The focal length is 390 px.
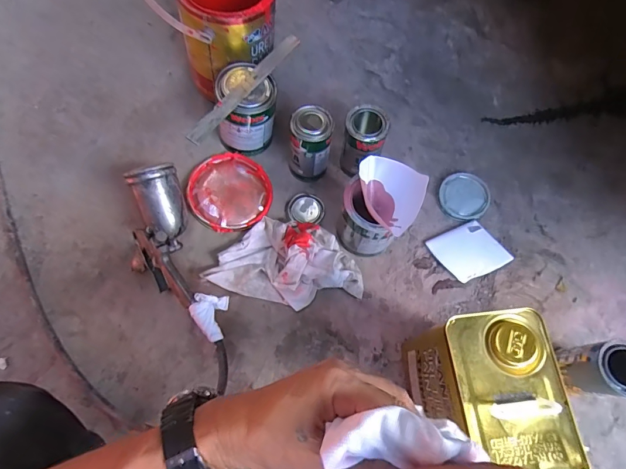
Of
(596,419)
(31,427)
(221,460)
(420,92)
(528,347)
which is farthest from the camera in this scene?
(420,92)

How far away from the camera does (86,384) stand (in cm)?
60.7

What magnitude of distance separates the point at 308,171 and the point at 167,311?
343 mm

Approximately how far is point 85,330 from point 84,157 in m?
0.331

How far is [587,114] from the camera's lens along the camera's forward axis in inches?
30.99

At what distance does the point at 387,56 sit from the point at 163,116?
1.582 feet

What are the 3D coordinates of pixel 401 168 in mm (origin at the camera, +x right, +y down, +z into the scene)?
(131, -98, 574)

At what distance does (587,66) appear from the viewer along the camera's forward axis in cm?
82.9

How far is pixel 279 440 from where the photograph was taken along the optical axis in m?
0.244

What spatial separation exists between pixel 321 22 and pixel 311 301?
2.021ft

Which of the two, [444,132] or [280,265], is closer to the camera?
[280,265]

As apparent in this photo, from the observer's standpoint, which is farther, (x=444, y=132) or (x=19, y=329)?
(x=444, y=132)

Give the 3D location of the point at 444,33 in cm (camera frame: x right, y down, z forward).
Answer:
(28.8, -44.3, 85.3)

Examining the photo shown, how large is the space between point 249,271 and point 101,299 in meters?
0.252

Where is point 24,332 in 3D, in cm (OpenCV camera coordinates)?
(-46.4, 15.8, 62.4)

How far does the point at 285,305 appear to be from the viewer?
652 mm

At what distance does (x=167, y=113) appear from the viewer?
30.12 inches

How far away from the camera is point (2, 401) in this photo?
0.308 meters

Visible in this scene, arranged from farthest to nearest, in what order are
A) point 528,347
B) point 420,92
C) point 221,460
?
1. point 420,92
2. point 528,347
3. point 221,460

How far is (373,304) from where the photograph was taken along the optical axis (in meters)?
0.666

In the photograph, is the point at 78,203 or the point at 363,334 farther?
the point at 78,203

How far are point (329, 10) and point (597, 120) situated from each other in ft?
1.991

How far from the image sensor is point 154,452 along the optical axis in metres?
0.251
